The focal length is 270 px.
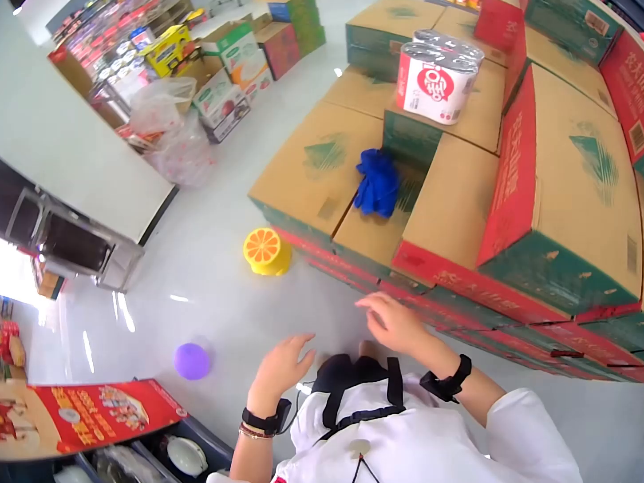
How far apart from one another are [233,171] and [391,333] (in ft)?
6.237

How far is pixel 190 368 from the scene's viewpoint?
133.8 cm

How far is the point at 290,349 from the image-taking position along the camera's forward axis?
0.463 meters

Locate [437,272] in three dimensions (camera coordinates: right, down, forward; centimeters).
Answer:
(23.1, 6.4, 51.4)

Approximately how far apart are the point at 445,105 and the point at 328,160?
1.131 feet

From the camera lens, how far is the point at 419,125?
0.534 meters

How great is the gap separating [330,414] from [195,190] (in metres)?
1.797

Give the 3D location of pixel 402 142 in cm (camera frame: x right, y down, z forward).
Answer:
(19.2, -24.0, 60.9)

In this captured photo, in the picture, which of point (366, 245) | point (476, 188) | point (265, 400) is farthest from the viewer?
point (366, 245)

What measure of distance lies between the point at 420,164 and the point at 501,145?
21.8 cm

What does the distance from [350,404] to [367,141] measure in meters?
0.643

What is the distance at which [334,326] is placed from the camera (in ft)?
4.366

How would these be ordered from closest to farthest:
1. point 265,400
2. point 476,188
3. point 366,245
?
point 265,400
point 476,188
point 366,245

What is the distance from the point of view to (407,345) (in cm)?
42.1

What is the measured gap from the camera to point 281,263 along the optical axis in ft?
4.764

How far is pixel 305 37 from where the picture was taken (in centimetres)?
196.6

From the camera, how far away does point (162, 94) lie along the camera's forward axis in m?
1.416

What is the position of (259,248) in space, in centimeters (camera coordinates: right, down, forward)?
(-32.8, 3.9, 141.9)

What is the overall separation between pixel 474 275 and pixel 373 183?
312mm

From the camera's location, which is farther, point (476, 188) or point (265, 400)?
point (476, 188)

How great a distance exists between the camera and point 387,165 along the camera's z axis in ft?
2.035
